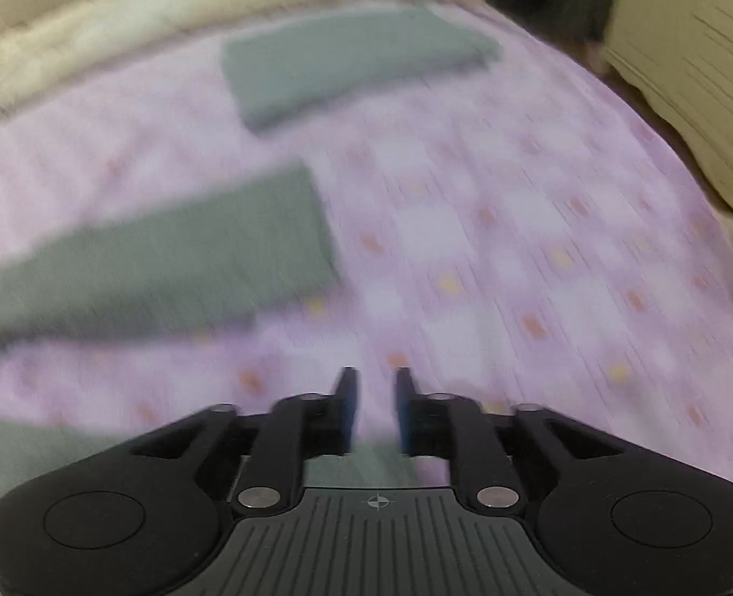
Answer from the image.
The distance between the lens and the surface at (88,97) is 479 mm.
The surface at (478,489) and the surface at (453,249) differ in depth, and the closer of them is the surface at (478,489).
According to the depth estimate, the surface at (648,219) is 251 mm from the camera.
